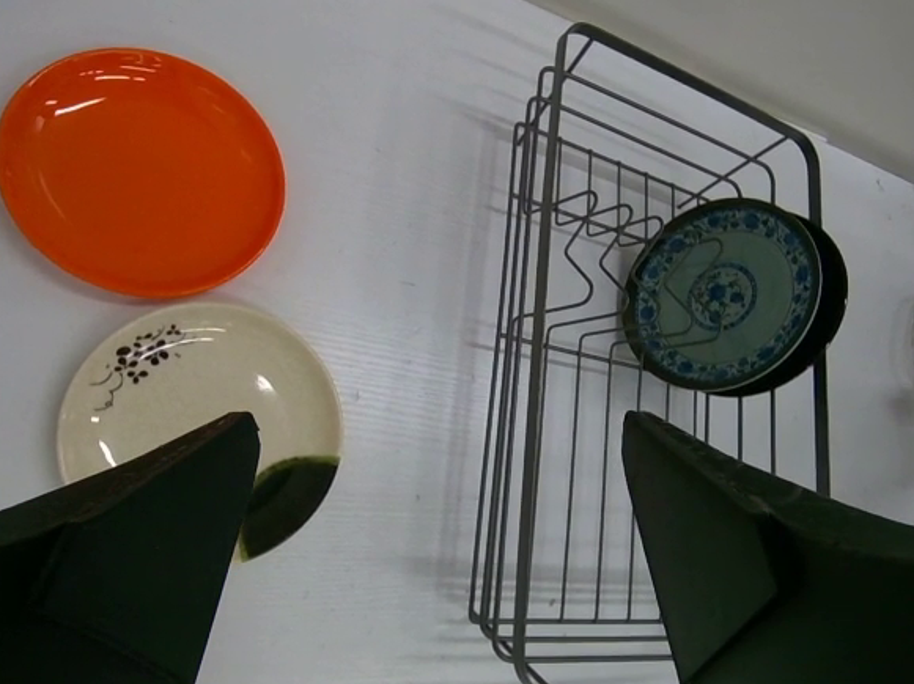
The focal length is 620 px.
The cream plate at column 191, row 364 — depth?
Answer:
Approximately 36.2 cm
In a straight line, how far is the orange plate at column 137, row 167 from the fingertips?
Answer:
Approximately 31.3 cm
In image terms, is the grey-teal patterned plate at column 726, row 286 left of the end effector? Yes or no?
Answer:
No
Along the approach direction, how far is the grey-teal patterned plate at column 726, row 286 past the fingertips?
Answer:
Approximately 25.2 cm
